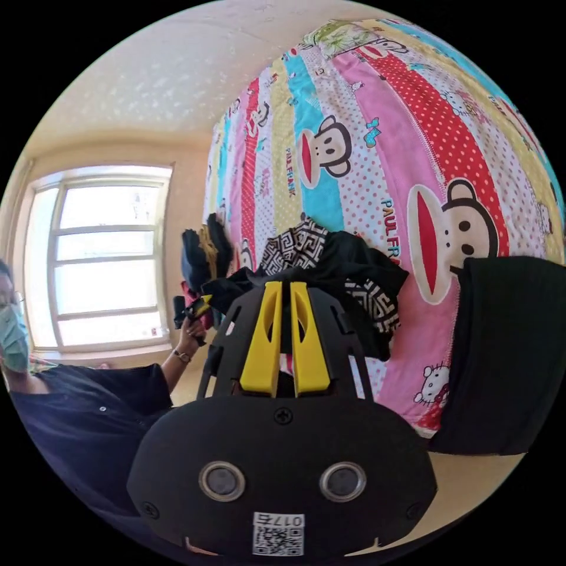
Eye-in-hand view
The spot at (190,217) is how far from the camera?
approx. 1199 mm
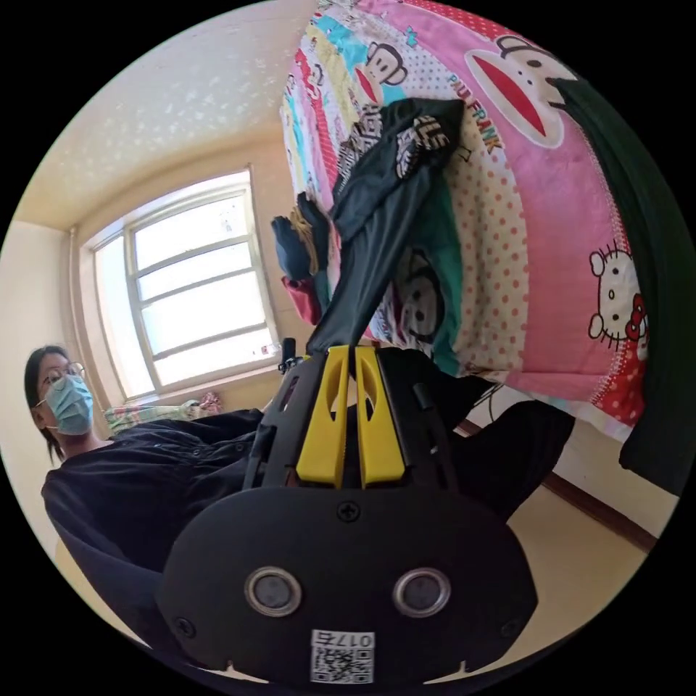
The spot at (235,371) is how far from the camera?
approx. 1547 mm
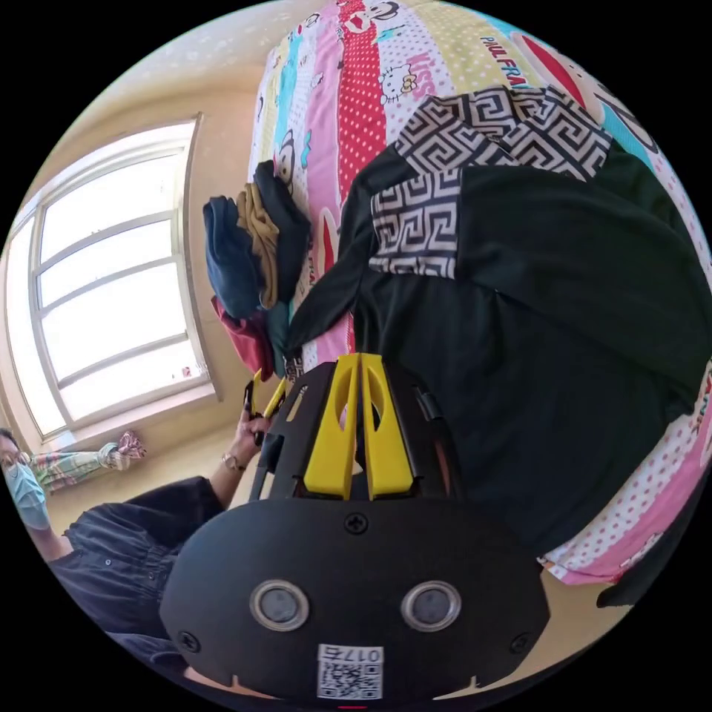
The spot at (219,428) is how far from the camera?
approx. 1154 mm
